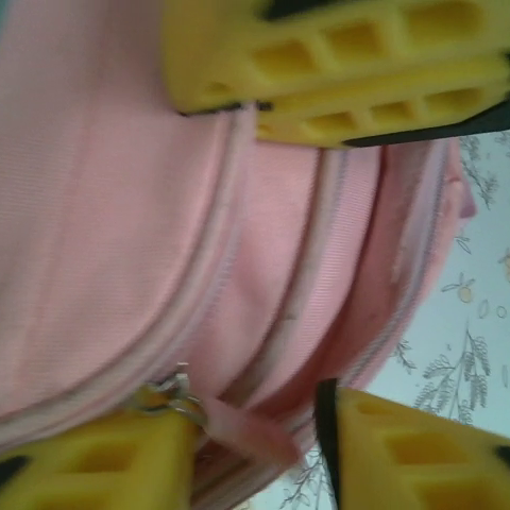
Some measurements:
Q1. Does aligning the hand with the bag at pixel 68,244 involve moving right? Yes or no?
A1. no

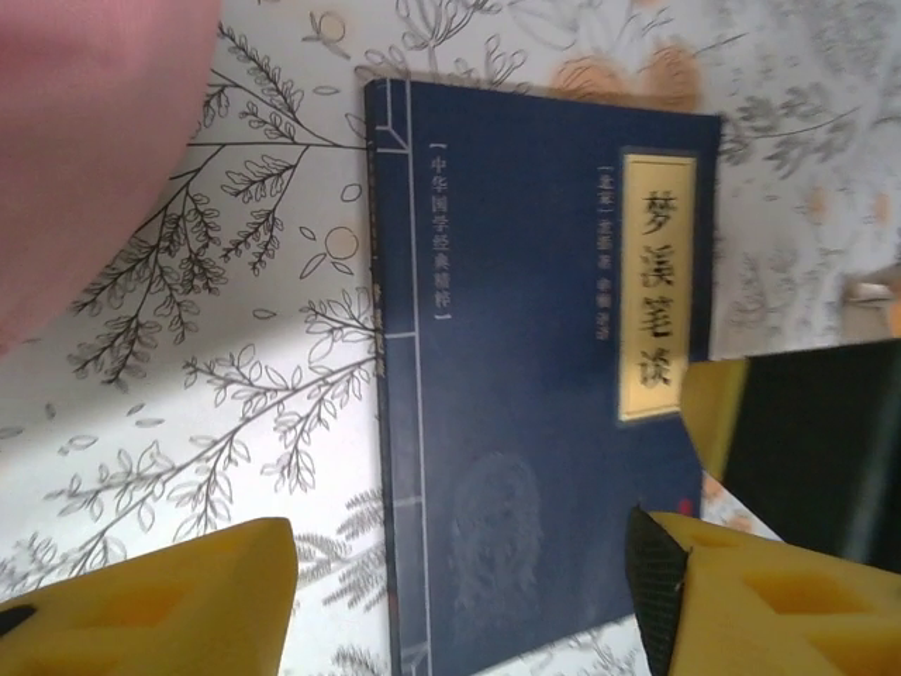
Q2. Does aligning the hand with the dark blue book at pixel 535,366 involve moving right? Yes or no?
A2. yes

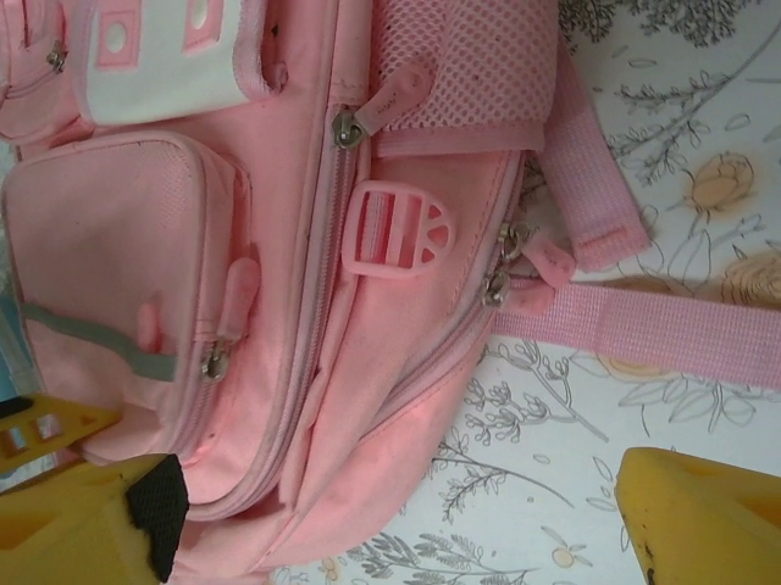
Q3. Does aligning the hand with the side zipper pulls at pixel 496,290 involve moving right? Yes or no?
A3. yes

